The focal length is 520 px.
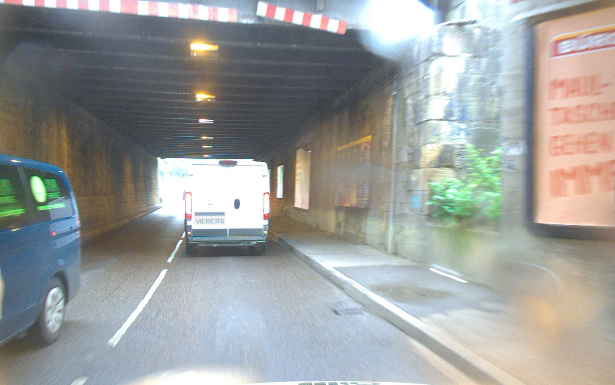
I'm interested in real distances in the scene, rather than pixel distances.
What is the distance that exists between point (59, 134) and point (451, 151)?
1231cm

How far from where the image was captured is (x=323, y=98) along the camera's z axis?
59.4ft

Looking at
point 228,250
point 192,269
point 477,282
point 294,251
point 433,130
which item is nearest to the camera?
point 477,282

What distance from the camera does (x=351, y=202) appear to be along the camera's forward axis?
15.2m

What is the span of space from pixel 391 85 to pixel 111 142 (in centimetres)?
1709

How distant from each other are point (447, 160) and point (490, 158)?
860 millimetres

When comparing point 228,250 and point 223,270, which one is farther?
point 228,250

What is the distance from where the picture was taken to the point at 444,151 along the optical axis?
986 cm

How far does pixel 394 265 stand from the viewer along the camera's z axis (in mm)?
10180

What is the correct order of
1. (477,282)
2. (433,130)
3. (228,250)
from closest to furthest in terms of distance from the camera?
1. (477,282)
2. (433,130)
3. (228,250)

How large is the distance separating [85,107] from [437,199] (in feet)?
53.7

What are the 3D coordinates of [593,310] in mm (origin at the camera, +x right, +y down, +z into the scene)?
(3429, 1409, 6313)

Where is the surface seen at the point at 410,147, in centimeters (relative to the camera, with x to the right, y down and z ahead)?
(207, -84, 1096)

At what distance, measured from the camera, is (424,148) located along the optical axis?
10.2 meters

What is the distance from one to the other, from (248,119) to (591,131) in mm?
18415

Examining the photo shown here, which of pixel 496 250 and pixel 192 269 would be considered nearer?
pixel 496 250

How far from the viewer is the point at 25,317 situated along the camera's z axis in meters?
4.56

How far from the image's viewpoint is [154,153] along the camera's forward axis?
136 feet

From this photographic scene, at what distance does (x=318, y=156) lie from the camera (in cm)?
2023

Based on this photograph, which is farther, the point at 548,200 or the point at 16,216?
the point at 548,200

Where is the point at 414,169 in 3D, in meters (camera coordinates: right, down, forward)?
(2.08, -0.39, 10.60)

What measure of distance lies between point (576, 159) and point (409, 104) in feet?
15.8

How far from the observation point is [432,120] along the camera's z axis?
985 centimetres
